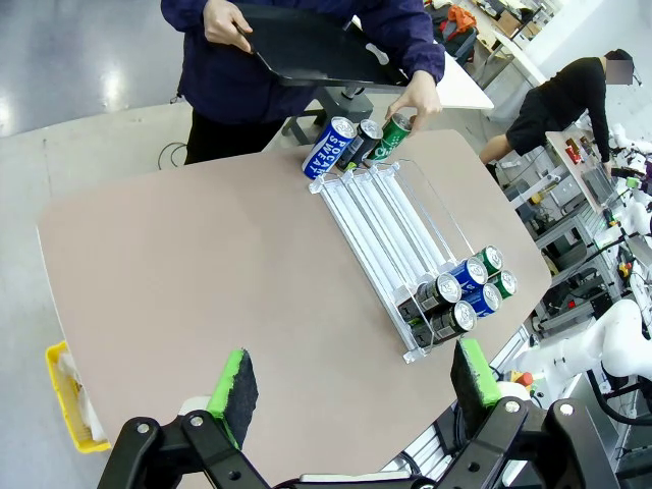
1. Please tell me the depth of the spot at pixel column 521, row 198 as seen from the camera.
approximately 199.3 cm
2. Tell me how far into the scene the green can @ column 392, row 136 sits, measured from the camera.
approximately 73.4 cm
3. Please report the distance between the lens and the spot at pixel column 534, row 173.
approximately 289.7 cm
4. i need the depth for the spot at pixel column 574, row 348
approximately 81.8 cm
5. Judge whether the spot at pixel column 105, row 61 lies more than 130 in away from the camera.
no
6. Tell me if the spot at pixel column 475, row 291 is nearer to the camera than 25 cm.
no
